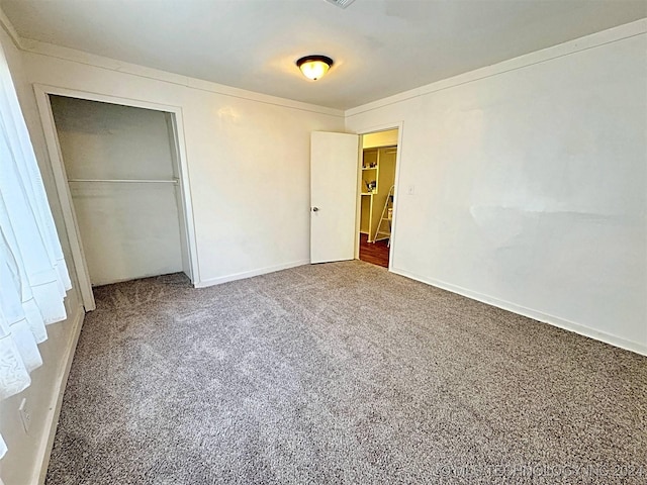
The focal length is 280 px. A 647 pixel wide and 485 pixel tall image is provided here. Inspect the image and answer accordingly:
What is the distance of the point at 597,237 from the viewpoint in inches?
87.5

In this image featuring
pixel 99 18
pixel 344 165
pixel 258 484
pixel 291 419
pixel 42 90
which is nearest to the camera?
pixel 258 484

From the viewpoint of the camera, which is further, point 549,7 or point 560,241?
point 560,241

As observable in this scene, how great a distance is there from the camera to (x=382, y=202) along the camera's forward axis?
6.21 meters

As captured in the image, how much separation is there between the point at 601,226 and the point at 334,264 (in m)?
2.96

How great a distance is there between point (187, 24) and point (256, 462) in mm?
2700

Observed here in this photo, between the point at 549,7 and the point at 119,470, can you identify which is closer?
the point at 119,470

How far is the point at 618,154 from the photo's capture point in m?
2.07

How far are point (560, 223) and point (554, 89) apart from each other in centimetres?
112

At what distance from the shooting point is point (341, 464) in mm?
1302

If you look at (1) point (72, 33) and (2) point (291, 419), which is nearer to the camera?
(2) point (291, 419)

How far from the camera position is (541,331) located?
2.41 meters

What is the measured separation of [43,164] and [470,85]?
3.96m

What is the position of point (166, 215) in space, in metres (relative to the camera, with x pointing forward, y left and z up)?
(3.77, 2.12, 0.36)

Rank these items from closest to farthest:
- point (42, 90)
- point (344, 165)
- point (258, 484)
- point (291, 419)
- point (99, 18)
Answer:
point (258, 484)
point (291, 419)
point (99, 18)
point (42, 90)
point (344, 165)

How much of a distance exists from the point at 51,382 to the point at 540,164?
3.87 meters

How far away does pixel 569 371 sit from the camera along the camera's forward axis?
1.93 meters

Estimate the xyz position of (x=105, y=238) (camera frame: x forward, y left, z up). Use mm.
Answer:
(3387, 2645, 43)

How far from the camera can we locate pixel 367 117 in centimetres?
398

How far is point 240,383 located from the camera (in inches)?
71.4

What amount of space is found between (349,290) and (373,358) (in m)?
1.26

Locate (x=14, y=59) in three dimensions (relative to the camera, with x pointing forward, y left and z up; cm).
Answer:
(199, 221, 131)

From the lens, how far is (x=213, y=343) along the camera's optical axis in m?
2.25
